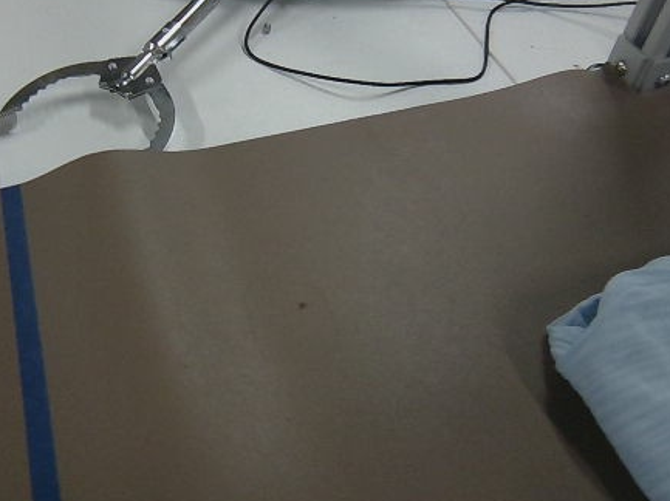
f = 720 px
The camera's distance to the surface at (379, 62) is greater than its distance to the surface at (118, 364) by 333mm.
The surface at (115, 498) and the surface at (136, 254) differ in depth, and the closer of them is the surface at (115, 498).
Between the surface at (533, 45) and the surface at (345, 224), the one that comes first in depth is the surface at (345, 224).
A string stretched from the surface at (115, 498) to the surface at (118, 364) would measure 58mm.
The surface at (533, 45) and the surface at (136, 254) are 468mm apart.
